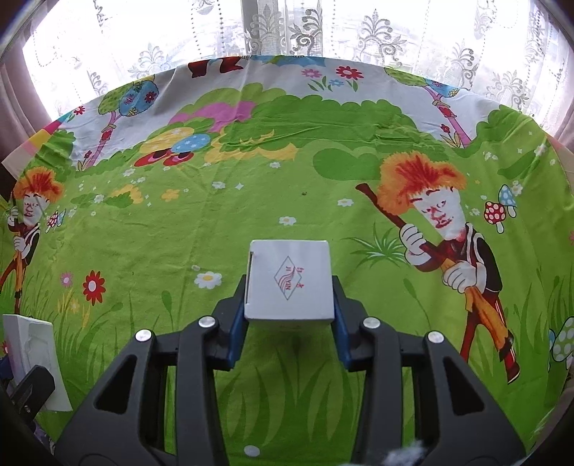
1. To pick up the small white box at 290,282, how wide is it across?
0.039 m
2. Do you think the small white box at 290,282 or the green cartoon bedsheet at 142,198 is closer to the camera?
The small white box
